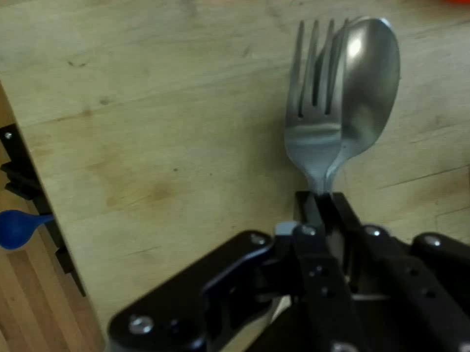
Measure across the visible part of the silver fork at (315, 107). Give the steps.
Real size ≈ 2.2 cm
Edge pixels: (287, 106), (340, 108)
Size in pixels = √((340 − 287)² + (108 − 106)²) = 53 px
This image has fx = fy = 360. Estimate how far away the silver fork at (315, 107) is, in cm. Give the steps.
Distance from the camera = focal length × real size / size in pixels = 360 × 2.2 / 53 = 14.9 cm
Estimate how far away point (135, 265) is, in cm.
17.9
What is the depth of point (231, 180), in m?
0.173
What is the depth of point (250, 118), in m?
0.167
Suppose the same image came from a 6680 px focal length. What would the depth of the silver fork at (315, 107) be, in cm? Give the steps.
Distance from the camera = focal length × real size / size in pixels = 6680 × 2.2 / 53 = 277.3 cm
